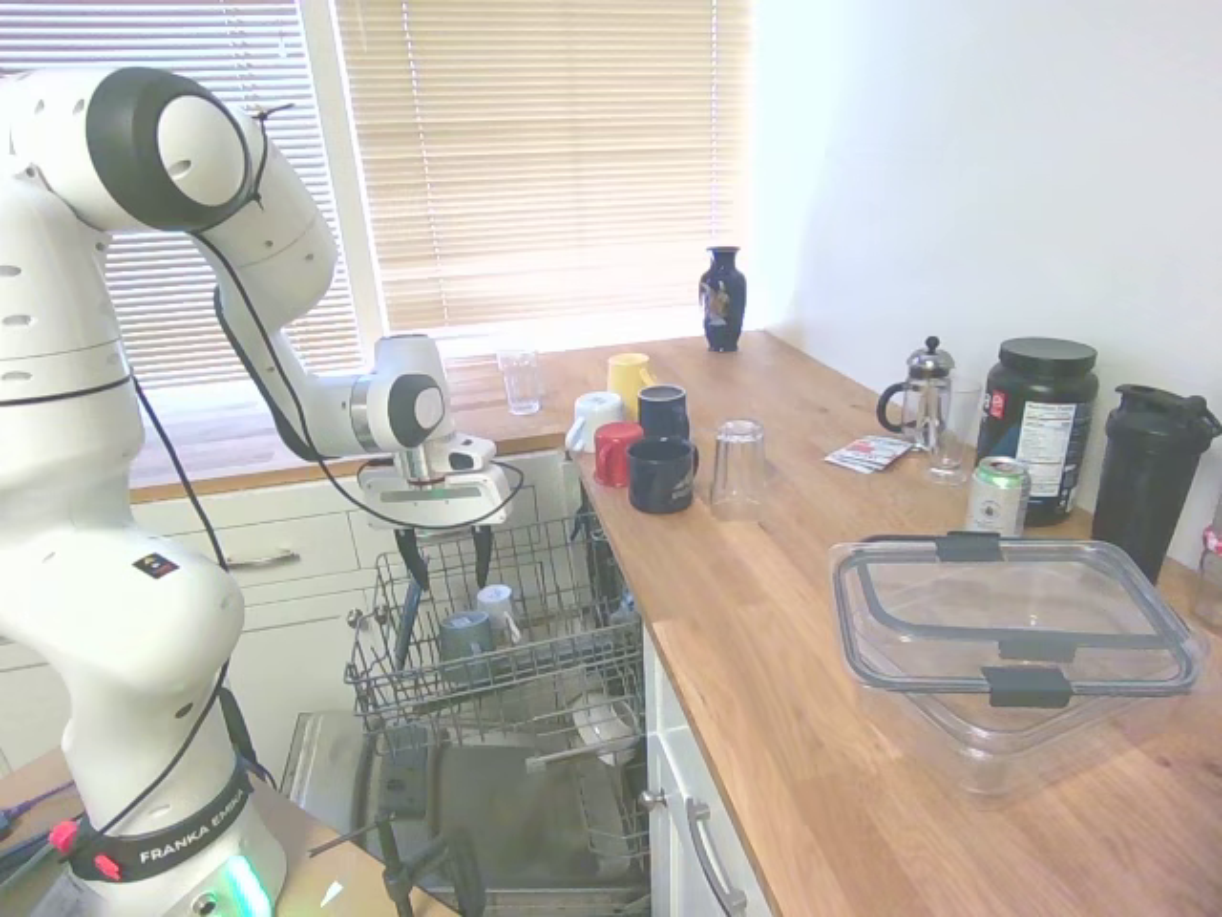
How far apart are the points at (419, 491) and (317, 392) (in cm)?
19.7
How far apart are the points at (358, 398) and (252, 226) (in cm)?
24.7
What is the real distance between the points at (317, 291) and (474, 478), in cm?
33.3
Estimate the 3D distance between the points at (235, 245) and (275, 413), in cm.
25.7
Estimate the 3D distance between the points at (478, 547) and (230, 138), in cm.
59.8
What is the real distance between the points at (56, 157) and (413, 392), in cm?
40.8
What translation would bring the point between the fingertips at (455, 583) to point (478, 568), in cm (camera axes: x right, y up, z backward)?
3.7, 2.5, 2.7
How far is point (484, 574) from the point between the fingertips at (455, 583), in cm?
5.4
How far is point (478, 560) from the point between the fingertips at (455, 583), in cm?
6.0
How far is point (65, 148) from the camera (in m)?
0.481
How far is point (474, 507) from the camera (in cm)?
98.2
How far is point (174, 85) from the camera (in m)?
0.489
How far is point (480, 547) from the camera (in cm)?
100.6
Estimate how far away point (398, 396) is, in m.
0.839
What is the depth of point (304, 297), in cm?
69.7
